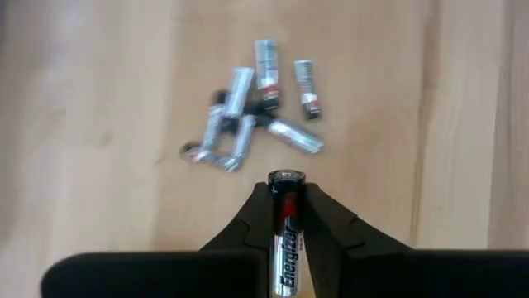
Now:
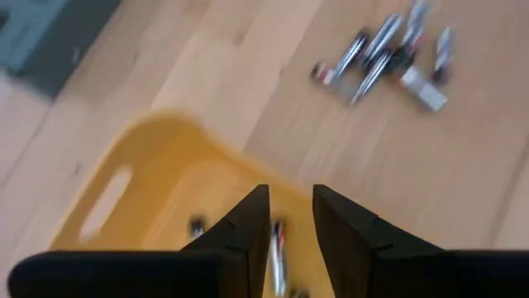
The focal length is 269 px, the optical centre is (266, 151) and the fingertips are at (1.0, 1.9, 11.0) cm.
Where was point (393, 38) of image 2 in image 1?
[250, 92]
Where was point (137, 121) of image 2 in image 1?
out of view
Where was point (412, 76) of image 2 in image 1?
[282, 125]
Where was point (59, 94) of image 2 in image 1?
out of view
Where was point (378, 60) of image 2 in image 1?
[244, 117]
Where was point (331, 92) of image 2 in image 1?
[212, 162]
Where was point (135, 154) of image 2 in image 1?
out of view
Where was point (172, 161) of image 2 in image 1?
out of view
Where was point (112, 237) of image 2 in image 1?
out of view
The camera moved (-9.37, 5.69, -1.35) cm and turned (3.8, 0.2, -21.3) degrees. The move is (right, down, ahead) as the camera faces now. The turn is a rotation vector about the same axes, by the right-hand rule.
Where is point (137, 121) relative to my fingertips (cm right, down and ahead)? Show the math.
Match in image 1: out of view, so can't triangulate
Estimated depth ≈ 14.7 cm
Right of the camera = (x − centre x) × depth ÷ focal length = (137 − 266) × 14.7 ÷ 269 = -7.0 cm
Down from the camera = (y − centre y) × depth ÷ focal length = (121 − 151) × 14.7 ÷ 269 = -1.6 cm
Offset = (right, down, depth) − fingertips = (-7.0, -1.6, 14.7) − (1.0, 1.9, 11.0) = (-8.0, -3.5, 3.7) cm
Between the fingers? no
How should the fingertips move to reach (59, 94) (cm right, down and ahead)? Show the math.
Match in image 1: out of view, so can't triangulate
Estimated depth ≈ 24.5 cm
Right of the camera ≈ -19.2 cm
Down from the camera ≈ -5.3 cm
Offset = (right, down, depth) − fingertips = (-19.2, -5.3, 24.5) − (1.0, 1.9, 11.0) = (-20.2, -7.2, 13.5) cm
Between the fingers? no
